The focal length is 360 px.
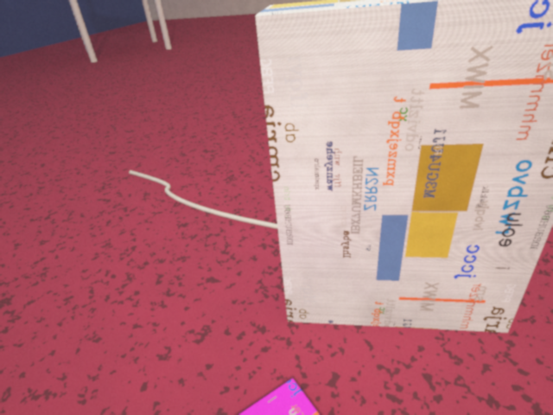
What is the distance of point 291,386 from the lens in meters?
0.290

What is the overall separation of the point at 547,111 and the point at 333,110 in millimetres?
134

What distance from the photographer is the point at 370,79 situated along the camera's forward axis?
0.762 ft

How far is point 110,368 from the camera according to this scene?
0.350 metres

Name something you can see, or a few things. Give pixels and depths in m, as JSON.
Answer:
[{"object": "box", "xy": [409, 157], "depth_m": 0.259}]

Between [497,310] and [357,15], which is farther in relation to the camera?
[497,310]

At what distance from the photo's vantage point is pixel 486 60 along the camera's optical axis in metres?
0.218

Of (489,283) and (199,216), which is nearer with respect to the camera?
(489,283)

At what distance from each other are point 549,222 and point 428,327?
0.145 m

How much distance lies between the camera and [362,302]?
347mm

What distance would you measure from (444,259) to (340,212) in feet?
0.327

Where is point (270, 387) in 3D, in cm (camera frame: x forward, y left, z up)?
(32.0, 0.5, -16.0)

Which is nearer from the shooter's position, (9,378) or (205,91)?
(9,378)

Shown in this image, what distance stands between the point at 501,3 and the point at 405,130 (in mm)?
85

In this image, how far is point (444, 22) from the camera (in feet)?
0.688

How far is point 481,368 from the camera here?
0.318 m

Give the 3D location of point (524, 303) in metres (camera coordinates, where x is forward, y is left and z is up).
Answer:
(0.372, -0.256, -0.098)

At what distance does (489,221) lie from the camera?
0.917ft
